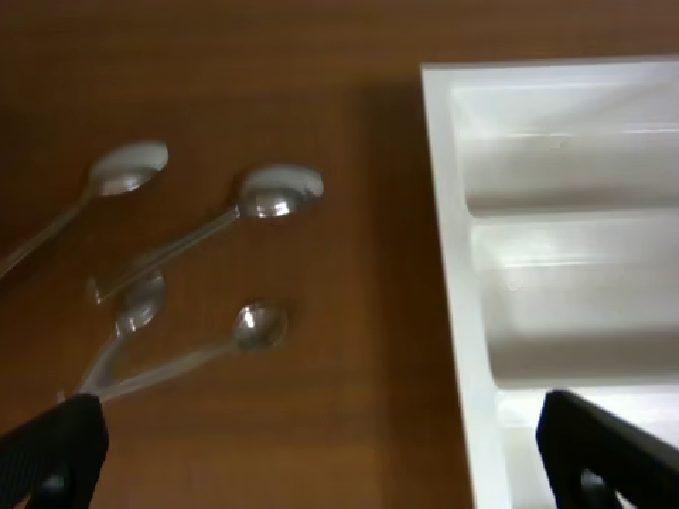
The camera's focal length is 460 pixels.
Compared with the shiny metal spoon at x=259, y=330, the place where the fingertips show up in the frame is lower.
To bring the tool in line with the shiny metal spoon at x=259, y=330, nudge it left.
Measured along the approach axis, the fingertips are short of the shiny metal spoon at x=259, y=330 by 183 millimeters.
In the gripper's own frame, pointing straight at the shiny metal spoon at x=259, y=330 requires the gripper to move down.
